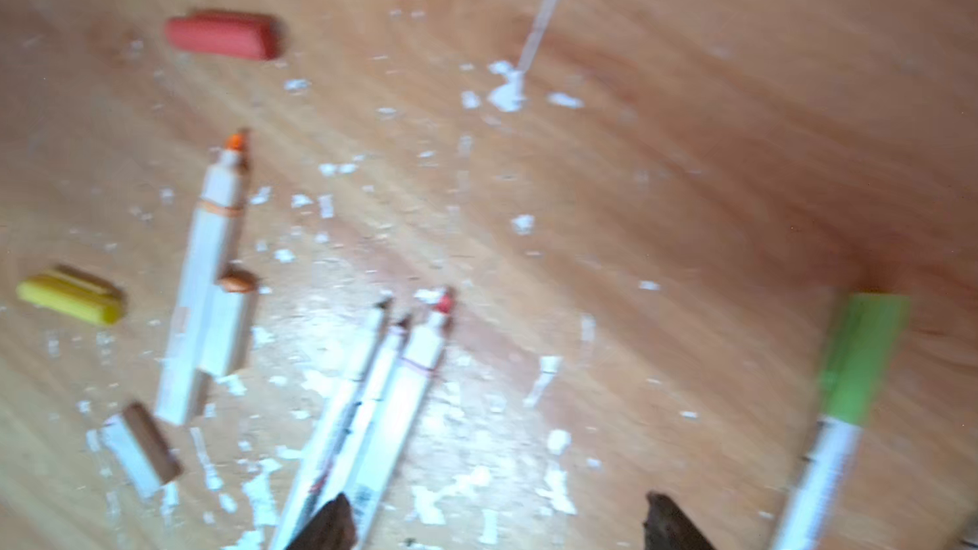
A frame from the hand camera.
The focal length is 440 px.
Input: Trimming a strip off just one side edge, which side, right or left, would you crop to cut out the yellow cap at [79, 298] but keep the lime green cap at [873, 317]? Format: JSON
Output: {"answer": "left"}
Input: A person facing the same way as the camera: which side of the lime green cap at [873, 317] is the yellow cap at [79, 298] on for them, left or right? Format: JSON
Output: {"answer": "left"}
